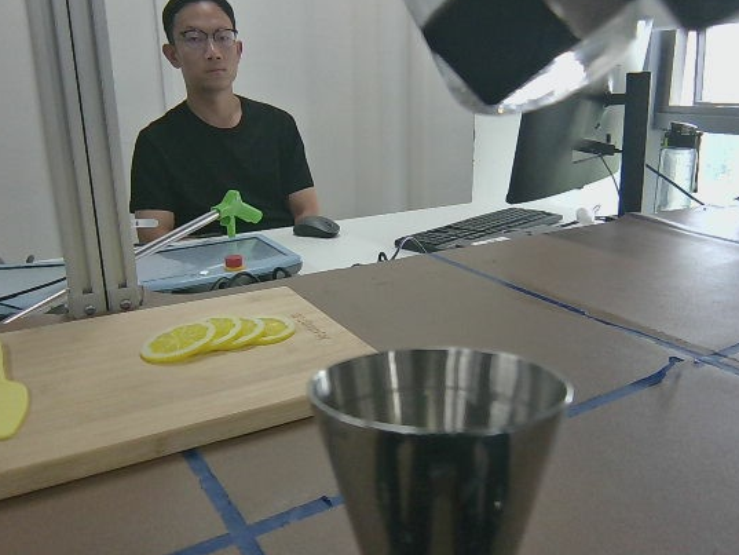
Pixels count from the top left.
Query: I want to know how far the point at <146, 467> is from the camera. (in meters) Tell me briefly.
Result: Seen from the camera, the point at <146, 467> lies at a depth of 0.387 m.
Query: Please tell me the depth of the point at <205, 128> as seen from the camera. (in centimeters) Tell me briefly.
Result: In this image, the depth of the point at <205, 128> is roughly 170.7 cm.
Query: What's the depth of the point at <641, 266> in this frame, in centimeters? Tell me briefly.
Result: The range from the camera to the point at <641, 266> is 78.2 cm.
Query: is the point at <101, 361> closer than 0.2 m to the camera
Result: no
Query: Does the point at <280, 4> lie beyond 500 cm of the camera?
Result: no
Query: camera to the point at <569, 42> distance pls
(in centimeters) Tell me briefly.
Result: The camera sees the point at <569, 42> at a depth of 10.7 cm.
